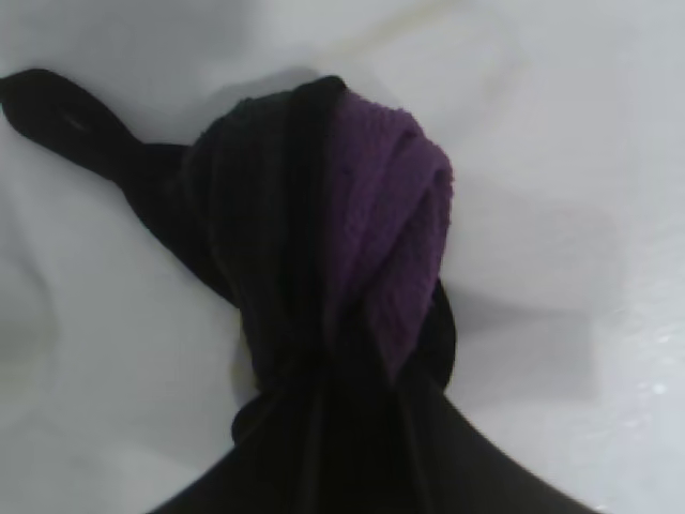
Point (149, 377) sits 0.148 meters from the camera.
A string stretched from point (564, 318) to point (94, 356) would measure 0.123 meters.
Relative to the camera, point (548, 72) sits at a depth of 0.136 meters.
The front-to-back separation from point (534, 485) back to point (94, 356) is 0.081 meters.
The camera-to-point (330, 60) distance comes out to 0.141 meters.
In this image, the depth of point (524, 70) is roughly 0.137 meters.
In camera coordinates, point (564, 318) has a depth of 0.138 meters.
